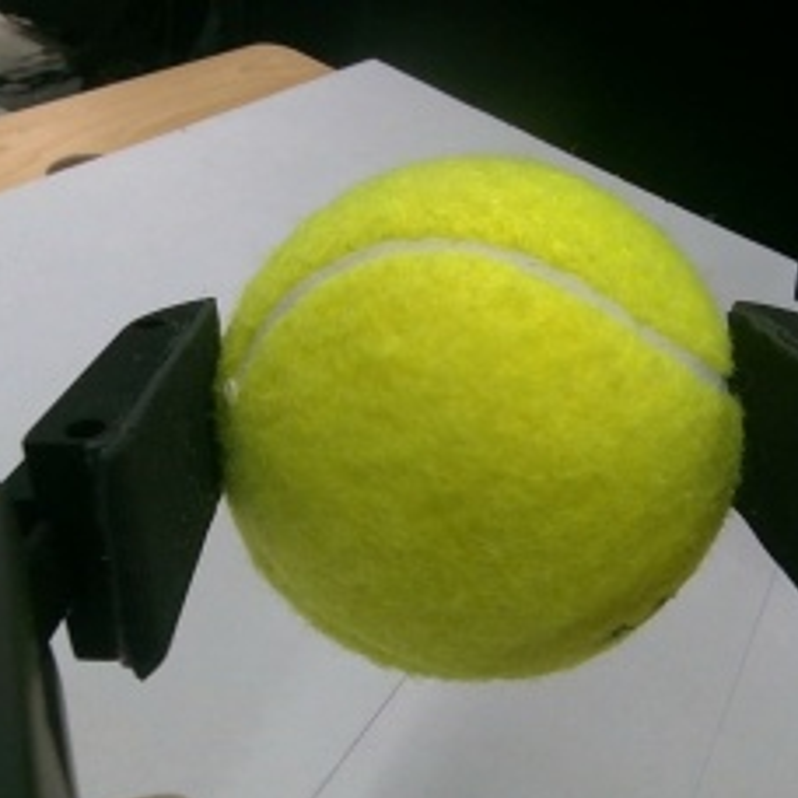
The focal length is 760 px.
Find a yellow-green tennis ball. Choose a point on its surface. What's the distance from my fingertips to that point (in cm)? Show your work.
Where the fingertips would meet: at (456, 387), depth ≈ 10.8 cm
Yellow-green tennis ball: at (481, 421), depth ≈ 7.1 cm
Ahead = object depth - fingertip depth = 7.1 - 10.8 = -3.7 cm
Right of the fingertips ≈ 0.1 cm
Down from the fingertips ≈ 0.5 cm
Distance = √(ahead² + right² + down²) = √((-3.7)² + 0.1² + 0.5²) = 3.7 cm
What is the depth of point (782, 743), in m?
0.250
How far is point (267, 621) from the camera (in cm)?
24.3
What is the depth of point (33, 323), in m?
0.312
